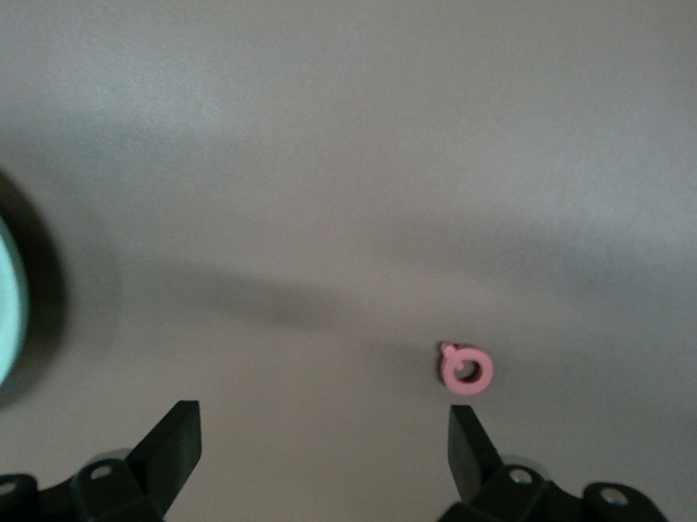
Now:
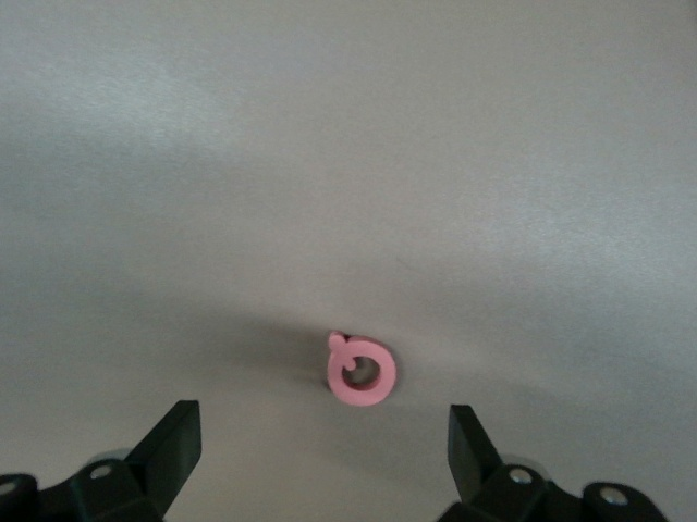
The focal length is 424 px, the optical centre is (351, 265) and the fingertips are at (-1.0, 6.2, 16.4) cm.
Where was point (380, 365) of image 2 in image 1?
[482, 365]
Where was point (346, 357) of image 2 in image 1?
[456, 362]
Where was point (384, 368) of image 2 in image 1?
[485, 366]
